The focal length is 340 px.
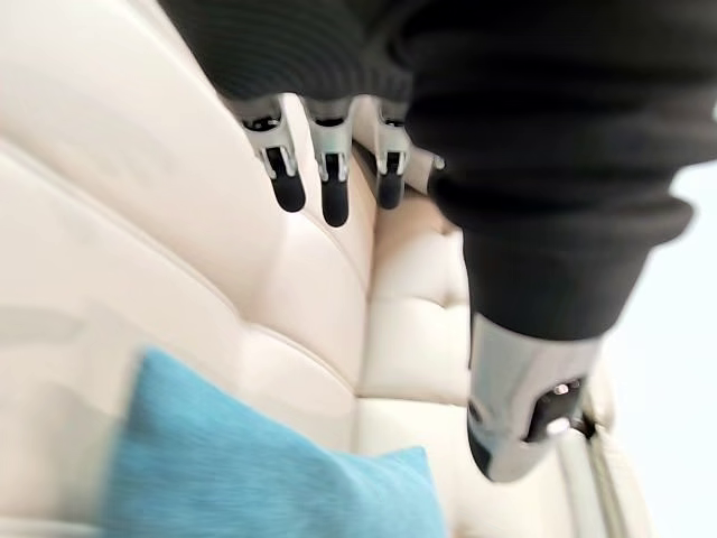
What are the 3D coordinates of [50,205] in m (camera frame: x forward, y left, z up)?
(0.219, 0.203, 0.047)

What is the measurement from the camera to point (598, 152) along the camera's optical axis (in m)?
0.049

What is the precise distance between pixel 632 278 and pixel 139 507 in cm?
17.5

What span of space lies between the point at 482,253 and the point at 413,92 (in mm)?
33

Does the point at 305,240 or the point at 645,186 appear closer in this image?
the point at 645,186

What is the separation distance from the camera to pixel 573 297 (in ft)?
0.205

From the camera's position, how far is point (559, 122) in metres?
0.049

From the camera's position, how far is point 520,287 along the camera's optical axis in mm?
65

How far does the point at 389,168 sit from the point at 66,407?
0.238 meters

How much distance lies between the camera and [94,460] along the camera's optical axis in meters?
0.210

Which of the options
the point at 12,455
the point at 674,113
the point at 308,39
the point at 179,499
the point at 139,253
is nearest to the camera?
the point at 674,113

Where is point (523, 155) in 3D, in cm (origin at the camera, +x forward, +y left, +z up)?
(5.3, -2.4, 1.9)

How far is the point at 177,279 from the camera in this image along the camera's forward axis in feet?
0.983

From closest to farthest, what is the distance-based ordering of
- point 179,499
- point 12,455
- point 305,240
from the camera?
1. point 179,499
2. point 12,455
3. point 305,240

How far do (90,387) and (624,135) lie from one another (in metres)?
0.288

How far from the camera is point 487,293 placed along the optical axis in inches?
2.81

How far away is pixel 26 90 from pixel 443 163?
0.296 metres

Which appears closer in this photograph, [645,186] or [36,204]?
[645,186]

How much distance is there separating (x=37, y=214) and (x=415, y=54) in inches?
10.37

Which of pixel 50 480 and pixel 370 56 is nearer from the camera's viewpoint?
pixel 370 56

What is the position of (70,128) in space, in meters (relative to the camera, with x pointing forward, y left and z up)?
(0.238, 0.208, 0.105)

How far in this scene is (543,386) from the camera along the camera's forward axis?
78 mm

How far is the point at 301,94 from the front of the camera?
87 millimetres
